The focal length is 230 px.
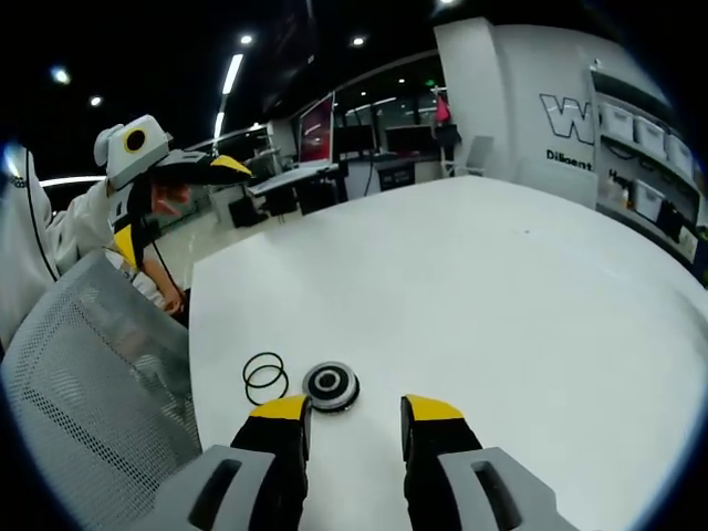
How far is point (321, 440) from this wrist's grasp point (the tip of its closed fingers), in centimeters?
6.3

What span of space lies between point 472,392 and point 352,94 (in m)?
4.45

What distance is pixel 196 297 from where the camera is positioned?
0.33 metres

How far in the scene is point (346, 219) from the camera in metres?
0.51

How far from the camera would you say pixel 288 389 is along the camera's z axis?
17.7 centimetres

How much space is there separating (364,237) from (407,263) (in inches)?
4.82

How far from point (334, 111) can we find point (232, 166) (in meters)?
0.55

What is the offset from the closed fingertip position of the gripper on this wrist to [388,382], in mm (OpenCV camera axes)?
(21, 20, 48)

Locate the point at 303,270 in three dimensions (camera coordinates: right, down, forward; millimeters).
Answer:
(-80, -14, 342)

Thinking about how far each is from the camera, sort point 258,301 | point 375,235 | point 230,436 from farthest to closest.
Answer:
point 375,235, point 258,301, point 230,436

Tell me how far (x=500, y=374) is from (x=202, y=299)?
40.5 centimetres

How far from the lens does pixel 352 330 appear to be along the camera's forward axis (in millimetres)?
228

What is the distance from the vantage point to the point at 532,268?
0.26 metres

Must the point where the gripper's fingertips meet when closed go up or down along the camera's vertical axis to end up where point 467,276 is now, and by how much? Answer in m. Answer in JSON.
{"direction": "up", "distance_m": 0.066}

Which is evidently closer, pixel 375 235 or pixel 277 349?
pixel 277 349

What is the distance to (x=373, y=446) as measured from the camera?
0.428 feet

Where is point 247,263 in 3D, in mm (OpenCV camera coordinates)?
(-204, -29, 400)

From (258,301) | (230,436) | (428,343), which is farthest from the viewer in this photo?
(258,301)

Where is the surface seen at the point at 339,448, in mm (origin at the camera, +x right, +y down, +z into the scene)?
(-13, 117, 131)

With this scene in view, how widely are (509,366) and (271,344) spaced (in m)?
0.23

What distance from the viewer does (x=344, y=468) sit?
4.65 inches

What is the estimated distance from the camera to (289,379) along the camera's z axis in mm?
186

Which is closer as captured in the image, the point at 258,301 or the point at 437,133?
the point at 258,301

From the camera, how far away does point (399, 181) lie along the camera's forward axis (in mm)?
2001

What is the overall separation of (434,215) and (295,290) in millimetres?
325

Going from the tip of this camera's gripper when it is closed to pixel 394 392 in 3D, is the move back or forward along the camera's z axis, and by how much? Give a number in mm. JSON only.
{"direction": "forward", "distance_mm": 40}
